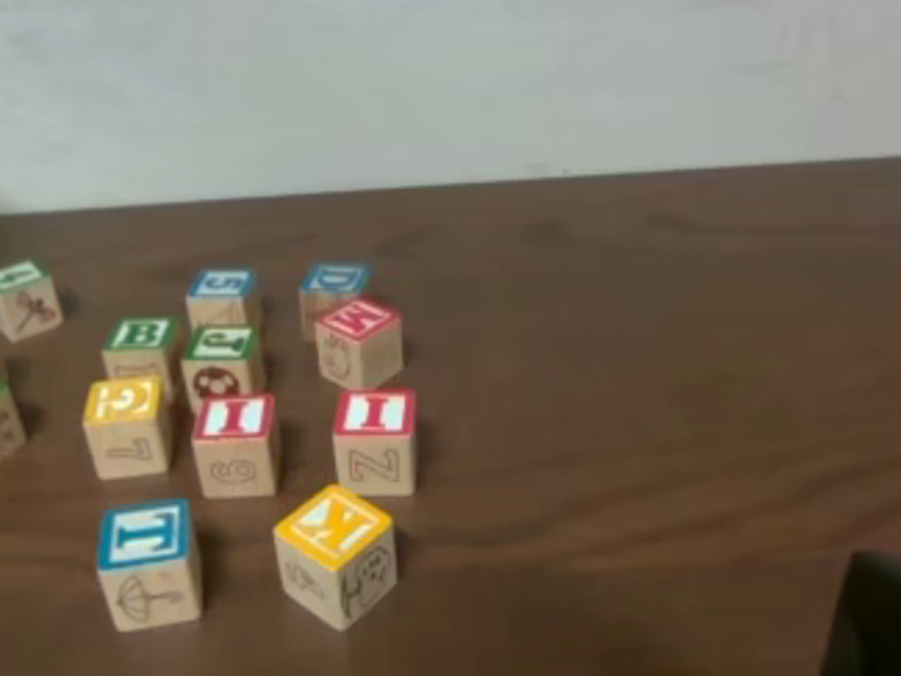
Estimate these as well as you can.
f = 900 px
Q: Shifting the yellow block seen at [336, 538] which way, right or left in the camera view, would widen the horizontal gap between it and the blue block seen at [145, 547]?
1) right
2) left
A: 1
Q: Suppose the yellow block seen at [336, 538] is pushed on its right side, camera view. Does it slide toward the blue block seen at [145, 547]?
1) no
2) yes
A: 2
